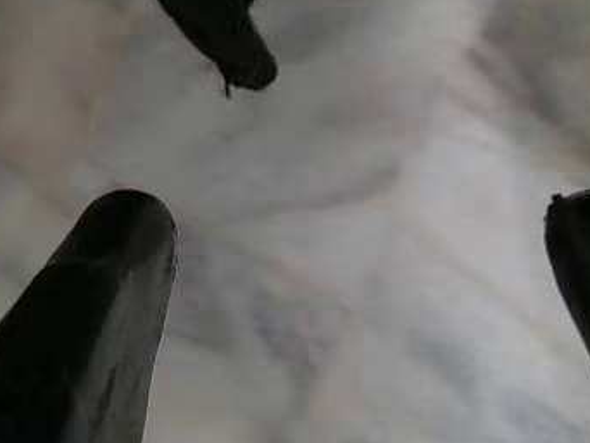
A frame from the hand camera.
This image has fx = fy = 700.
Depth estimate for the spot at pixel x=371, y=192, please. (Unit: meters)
0.63m.
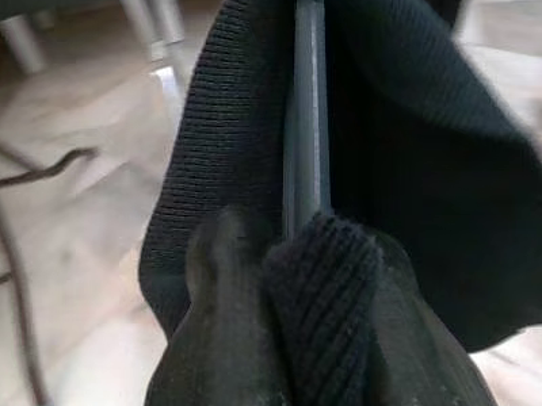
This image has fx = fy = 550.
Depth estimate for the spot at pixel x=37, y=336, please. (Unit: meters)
0.93m.
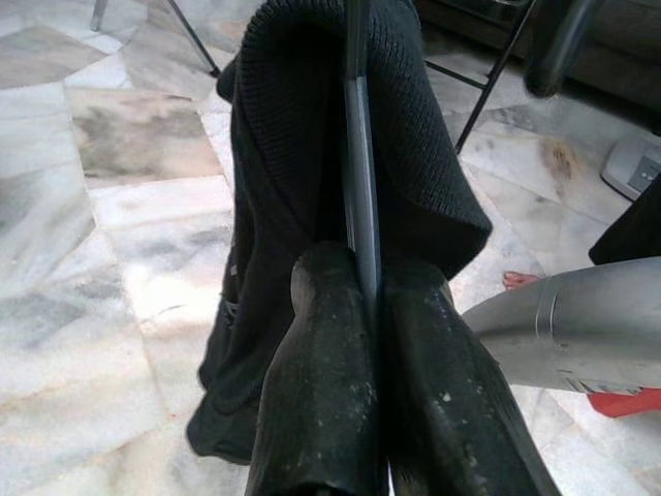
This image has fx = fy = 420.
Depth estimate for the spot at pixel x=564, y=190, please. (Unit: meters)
1.16m.
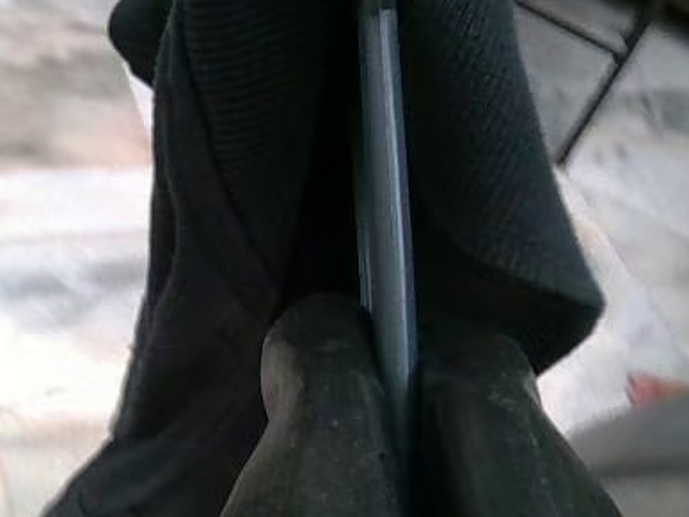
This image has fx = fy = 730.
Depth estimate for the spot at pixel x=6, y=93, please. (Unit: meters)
1.04m.
